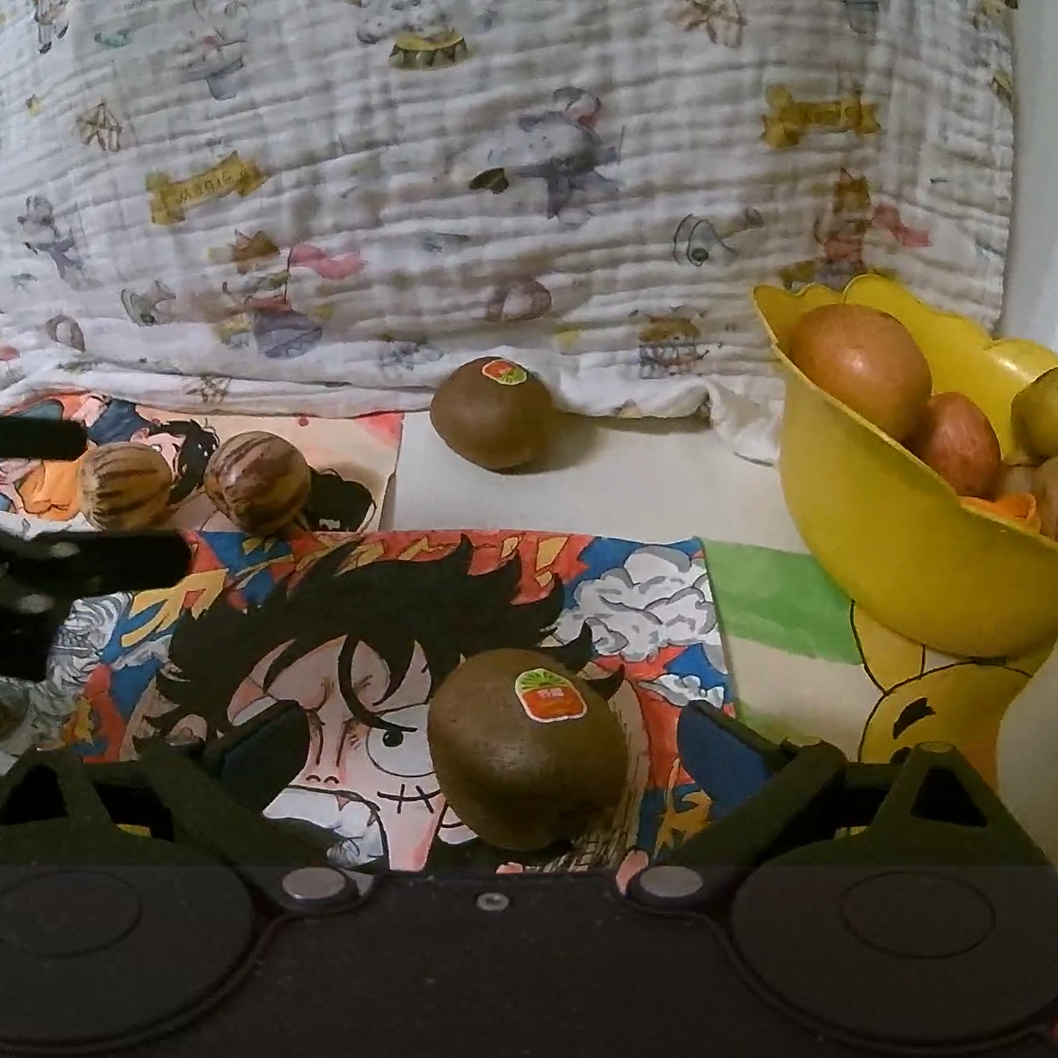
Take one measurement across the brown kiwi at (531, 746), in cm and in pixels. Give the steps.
Real span ≈ 5.7 cm
Endpoints: (436, 774), (622, 721)
Span in pixels = √((622 − 436)² + (774 − 721)²) = 193 px
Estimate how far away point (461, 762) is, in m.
0.168
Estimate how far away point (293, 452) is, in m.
0.269
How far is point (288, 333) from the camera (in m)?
0.309
